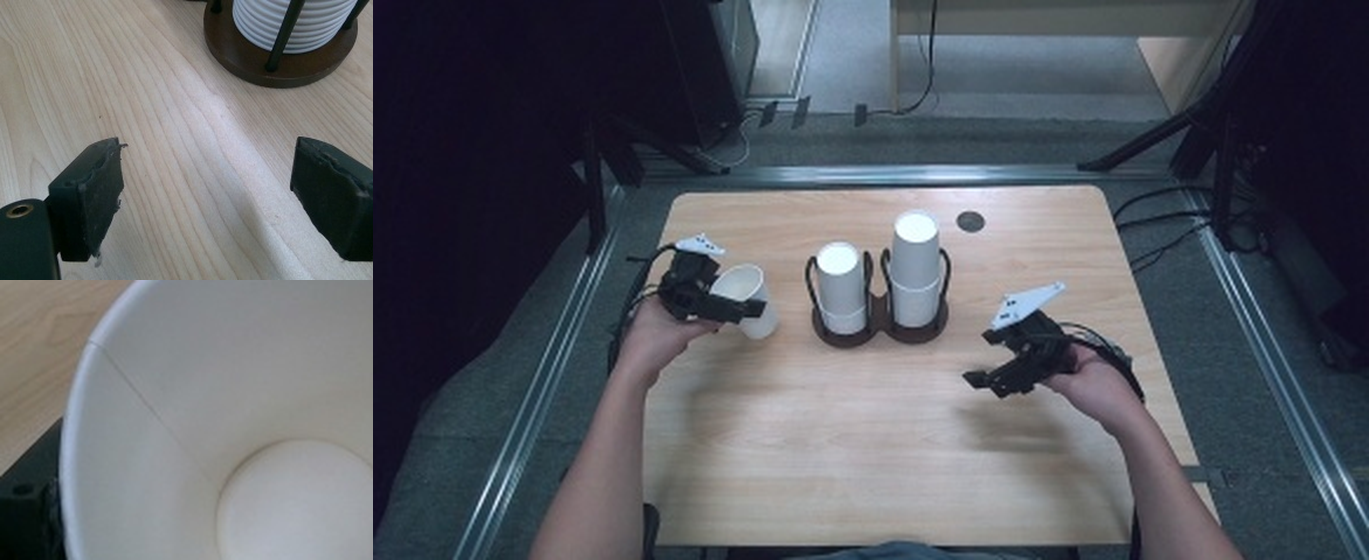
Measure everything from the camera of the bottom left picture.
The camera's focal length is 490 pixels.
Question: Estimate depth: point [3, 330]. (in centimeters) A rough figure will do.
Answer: 19 centimeters

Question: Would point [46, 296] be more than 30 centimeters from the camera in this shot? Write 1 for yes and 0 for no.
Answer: 0

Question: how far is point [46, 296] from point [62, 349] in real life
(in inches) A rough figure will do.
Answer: 1 inch

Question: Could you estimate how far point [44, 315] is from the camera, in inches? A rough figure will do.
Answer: 8 inches

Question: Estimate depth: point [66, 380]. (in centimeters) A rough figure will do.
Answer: 19 centimeters

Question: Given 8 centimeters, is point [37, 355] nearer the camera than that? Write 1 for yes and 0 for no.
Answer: 0

